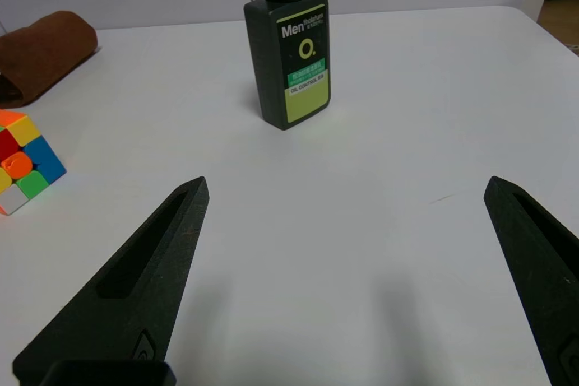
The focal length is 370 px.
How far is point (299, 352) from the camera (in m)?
0.183
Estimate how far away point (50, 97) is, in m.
0.413
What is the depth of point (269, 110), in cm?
32.7
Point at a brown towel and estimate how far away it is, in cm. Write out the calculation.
Position in the image: (35, 54)
Edge pixels: (14, 30), (41, 93)
Apparent size = √((41 − 14)² + (93 − 30)²) = 69 px
Physical size ≈ 7.7 cm
Distance = focal length × physical size ÷ apparent size = 370 × 7.7 ÷ 69 = 41.3 cm
